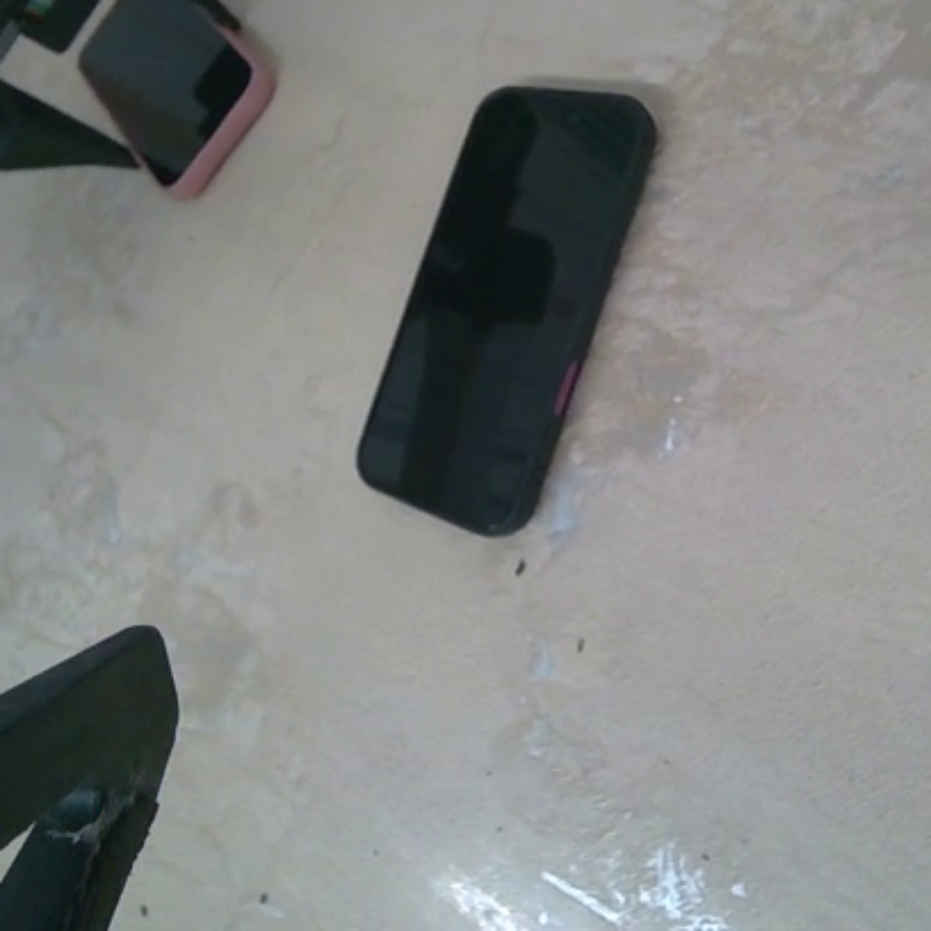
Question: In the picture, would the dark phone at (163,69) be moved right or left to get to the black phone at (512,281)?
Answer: Right

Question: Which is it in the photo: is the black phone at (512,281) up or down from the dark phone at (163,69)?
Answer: Down

